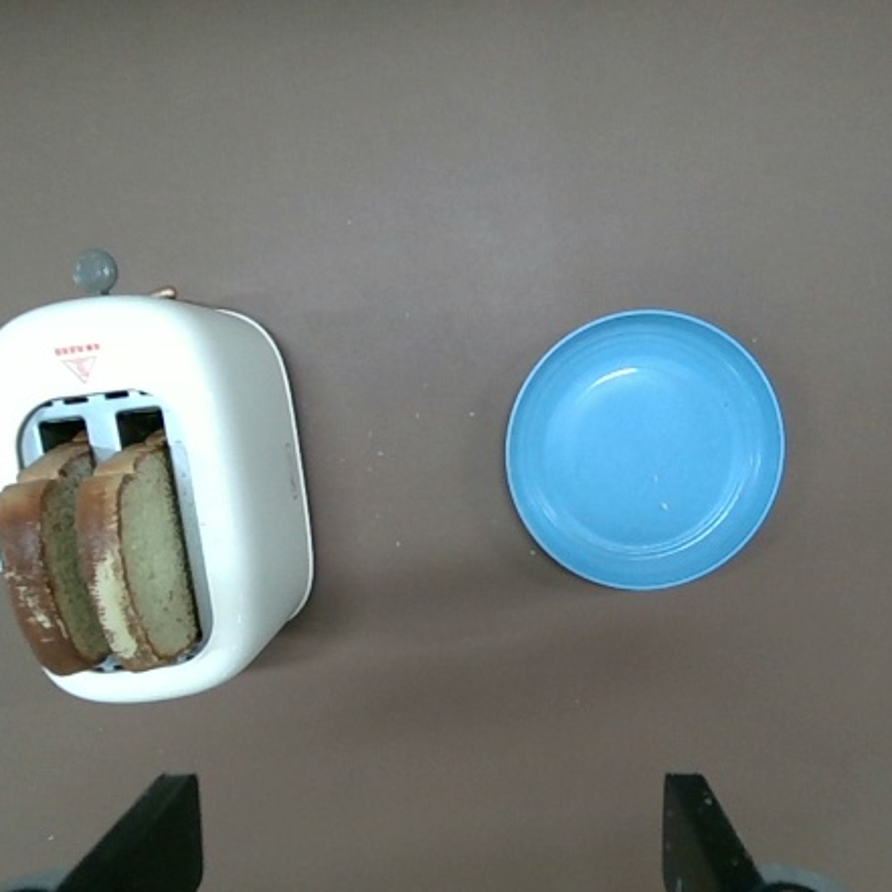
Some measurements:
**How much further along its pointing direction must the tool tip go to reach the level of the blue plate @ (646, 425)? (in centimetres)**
41.0

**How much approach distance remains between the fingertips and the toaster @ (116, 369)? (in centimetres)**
25.0

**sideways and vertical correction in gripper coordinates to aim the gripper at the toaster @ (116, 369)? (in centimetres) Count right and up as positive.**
-18.1, 10.5

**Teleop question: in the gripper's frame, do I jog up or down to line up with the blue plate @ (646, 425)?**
up

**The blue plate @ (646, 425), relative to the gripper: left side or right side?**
right

